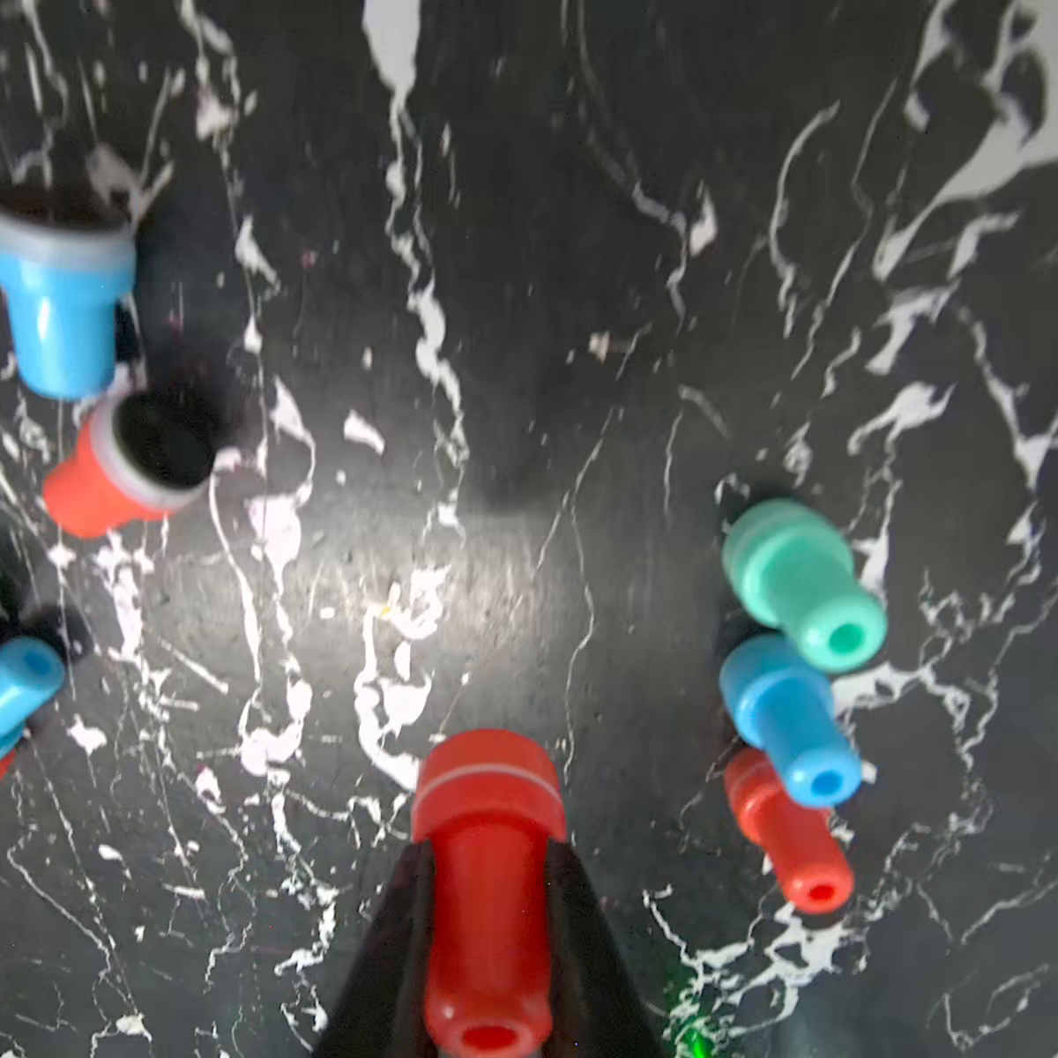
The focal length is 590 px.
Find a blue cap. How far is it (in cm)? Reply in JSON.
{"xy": [778, 696], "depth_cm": 15.3}
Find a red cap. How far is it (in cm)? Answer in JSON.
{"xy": [783, 828], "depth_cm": 16.5}
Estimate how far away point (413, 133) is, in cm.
12.0
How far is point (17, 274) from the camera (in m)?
0.11
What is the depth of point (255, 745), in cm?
18.8
